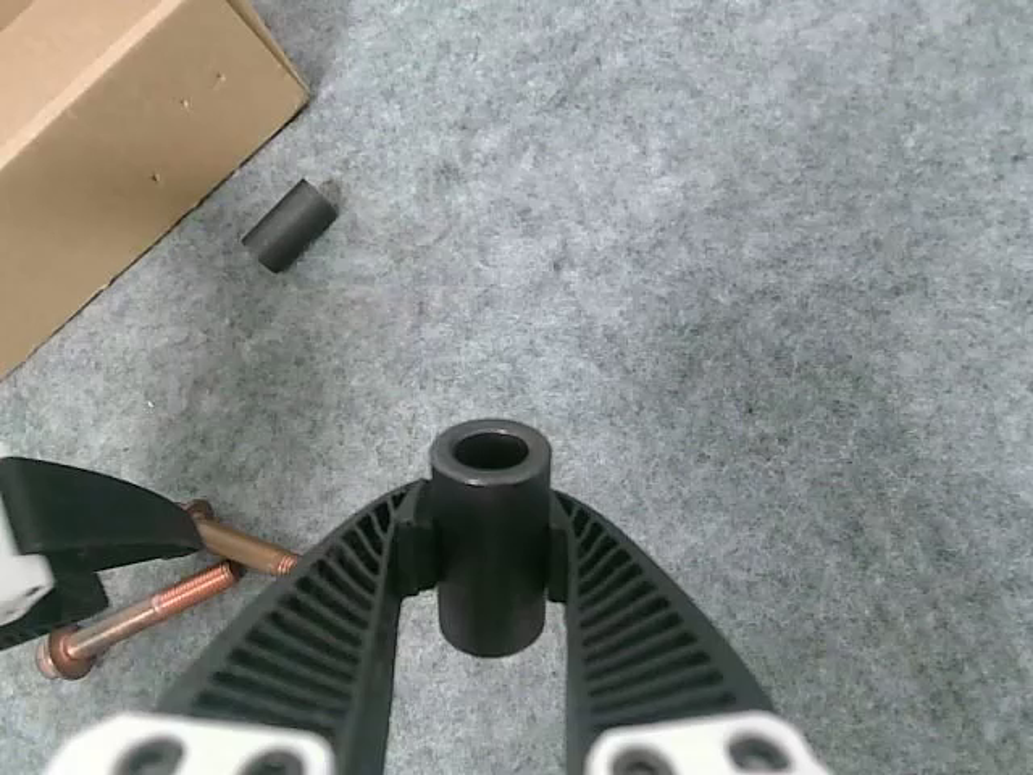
closer to camera: the loose sleeve located at (288,223) or the black sleeve located at (488,551)? The black sleeve
How far from the black sleeve located at (488,551) is the loose sleeve located at (288,223) (inches)? 7.9 inches
What is the true length of the loose sleeve located at (288,223), not its size in pixels (inches)? 1.4 inches
